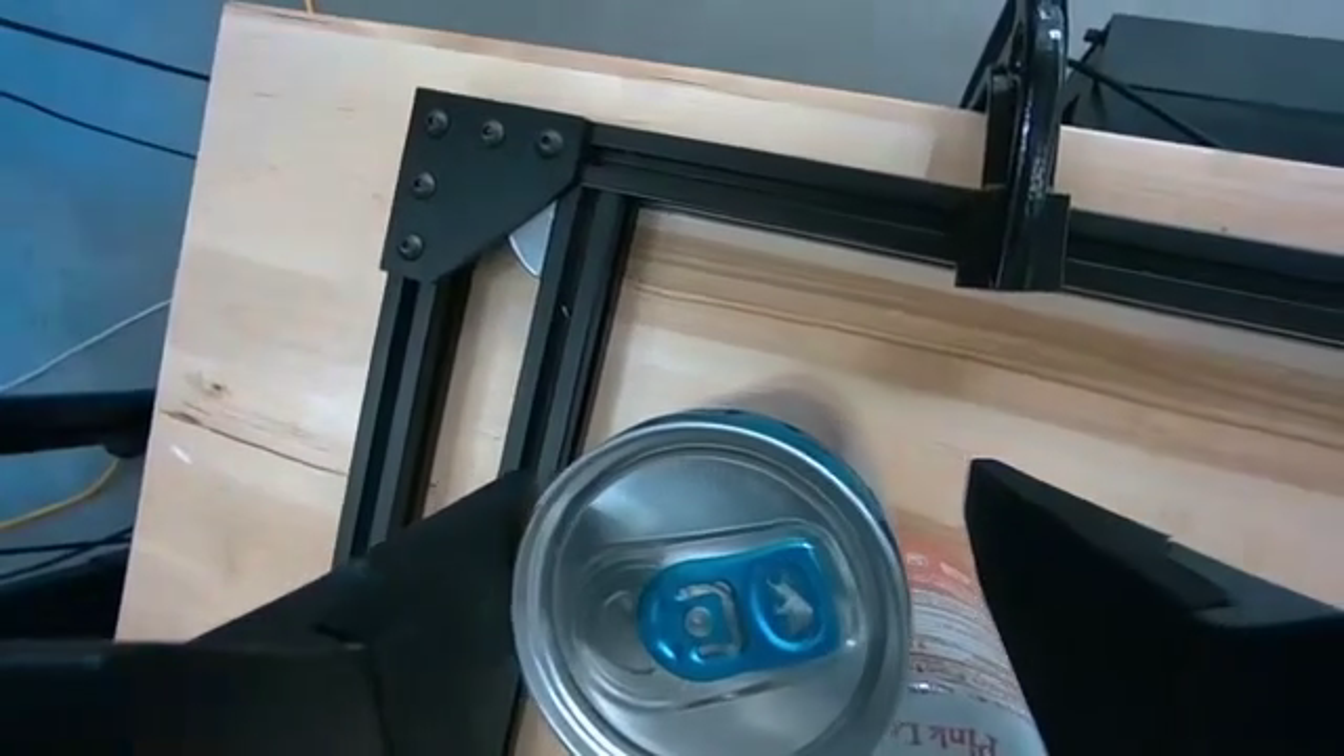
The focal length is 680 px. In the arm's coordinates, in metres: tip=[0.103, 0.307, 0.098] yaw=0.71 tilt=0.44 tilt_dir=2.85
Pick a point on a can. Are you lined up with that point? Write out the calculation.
Can: pixel (710, 595)
Where the gripper would land: (739, 502)
Offset right in the image ≈ 0.000 m
Offset up in the image ≈ -0.009 m
Image right, in the arm's axes = (cos(yaw), sin(yaw)) = (cos(0.71), sin(0.71)) = (0.758, 0.652)
Image up, in the arm's axes = (-sin(yaw), cos(yaw)) = (-0.652, 0.758)
Move = offset right × image right + offset up × image up = 0.000 × (0.758, 0.652) + (-0.009) × (-0.652, 0.758) = (0.006, -0.007) m
Target = tip + move = (0.103, 0.307) + (0.006, -0.007) = (0.109, 0.300) m
Length of the move = √(0.006² + (-0.007)²) = 0.009 m
Lined up (within 0.02 m)? 0.009 < 0.02, so yes
